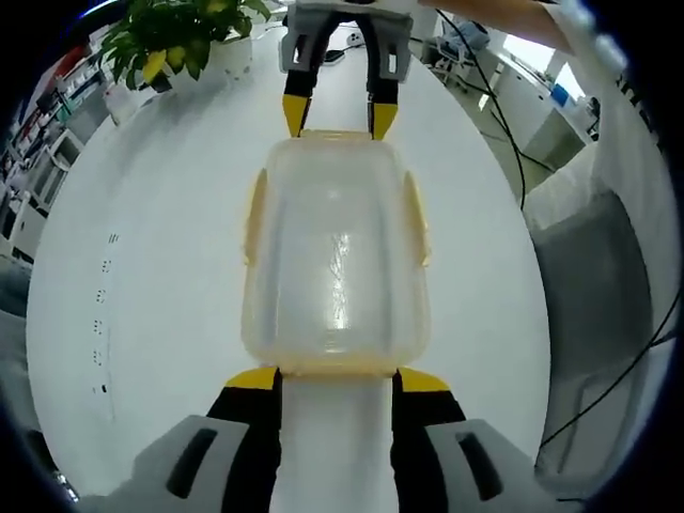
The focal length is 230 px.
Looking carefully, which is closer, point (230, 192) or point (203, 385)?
point (203, 385)

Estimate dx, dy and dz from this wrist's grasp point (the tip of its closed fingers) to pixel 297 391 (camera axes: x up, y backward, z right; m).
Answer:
(-0.057, -0.042, -0.032)

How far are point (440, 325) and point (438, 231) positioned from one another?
10.0 centimetres

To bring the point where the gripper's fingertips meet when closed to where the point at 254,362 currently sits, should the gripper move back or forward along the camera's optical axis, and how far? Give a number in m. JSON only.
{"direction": "forward", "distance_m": 0.048}

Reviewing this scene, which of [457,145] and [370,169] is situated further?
[457,145]

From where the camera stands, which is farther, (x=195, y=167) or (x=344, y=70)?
(x=344, y=70)

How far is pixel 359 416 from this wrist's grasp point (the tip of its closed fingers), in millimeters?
90

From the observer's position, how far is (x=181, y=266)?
7.70 inches

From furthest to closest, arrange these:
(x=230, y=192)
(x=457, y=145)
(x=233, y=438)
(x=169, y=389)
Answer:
(x=457, y=145), (x=230, y=192), (x=169, y=389), (x=233, y=438)

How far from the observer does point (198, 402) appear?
0.15 meters

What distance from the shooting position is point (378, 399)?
0.17 meters

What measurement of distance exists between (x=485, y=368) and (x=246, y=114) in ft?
1.55

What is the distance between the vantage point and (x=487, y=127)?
1624mm

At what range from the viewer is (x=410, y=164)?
259 mm

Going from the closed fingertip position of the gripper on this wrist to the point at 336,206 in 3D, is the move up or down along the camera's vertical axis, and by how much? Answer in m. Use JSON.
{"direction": "up", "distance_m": 0.090}

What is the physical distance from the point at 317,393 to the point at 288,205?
151 mm

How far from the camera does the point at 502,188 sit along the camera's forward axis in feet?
0.87

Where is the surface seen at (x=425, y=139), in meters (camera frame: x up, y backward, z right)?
(0.186, -0.283, 0.129)

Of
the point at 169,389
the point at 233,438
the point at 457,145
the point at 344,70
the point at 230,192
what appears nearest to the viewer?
the point at 233,438

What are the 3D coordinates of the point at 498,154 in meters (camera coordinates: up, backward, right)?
(0.979, -1.469, 1.424)

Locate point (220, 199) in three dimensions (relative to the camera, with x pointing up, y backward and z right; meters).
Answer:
(0.074, -0.225, -0.135)

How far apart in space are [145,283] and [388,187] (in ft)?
0.88

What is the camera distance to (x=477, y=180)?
0.26 meters

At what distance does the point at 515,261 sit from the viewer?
22.2 centimetres

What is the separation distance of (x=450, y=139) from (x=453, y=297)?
0.26 metres

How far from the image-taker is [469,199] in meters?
0.25

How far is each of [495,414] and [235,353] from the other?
10.77 inches
